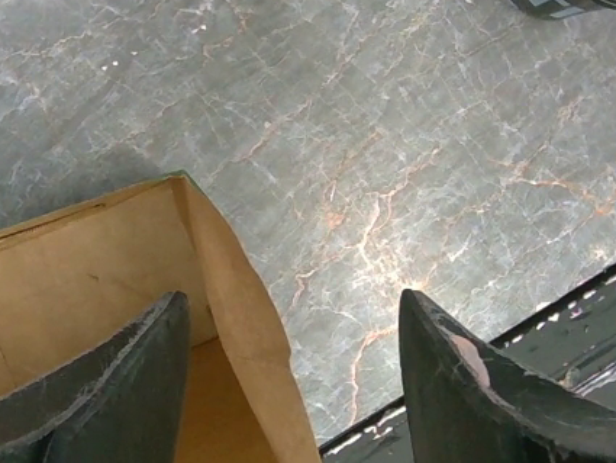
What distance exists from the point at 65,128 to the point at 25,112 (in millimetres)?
26

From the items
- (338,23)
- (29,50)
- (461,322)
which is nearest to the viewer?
(29,50)

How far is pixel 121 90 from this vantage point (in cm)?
39.5

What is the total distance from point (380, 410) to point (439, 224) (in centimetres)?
13.9

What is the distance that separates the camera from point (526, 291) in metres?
0.464

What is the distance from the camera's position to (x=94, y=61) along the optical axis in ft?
1.282

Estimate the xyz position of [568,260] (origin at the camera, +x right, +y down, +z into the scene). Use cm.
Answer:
(19.5, 2.2, 47.0)

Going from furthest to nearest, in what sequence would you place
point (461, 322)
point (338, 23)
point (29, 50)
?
1. point (461, 322)
2. point (338, 23)
3. point (29, 50)

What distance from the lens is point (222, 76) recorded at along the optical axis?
16.06 inches

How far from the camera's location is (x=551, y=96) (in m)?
0.458

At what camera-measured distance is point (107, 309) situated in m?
0.401

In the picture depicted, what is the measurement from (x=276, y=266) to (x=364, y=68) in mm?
147

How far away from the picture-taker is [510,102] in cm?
45.2

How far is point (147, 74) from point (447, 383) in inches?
13.67

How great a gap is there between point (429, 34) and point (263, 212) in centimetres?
17.0

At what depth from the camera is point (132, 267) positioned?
40.2 centimetres

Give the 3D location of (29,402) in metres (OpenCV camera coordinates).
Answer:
(-0.037, 0.023, 0.083)

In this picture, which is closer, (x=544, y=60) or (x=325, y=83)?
(x=325, y=83)

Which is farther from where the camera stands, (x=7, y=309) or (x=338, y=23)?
(x=338, y=23)

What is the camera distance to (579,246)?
0.471 metres

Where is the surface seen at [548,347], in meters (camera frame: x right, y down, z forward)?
(0.180, 0.087, 0.470)

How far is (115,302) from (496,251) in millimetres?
268

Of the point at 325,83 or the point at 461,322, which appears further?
the point at 461,322
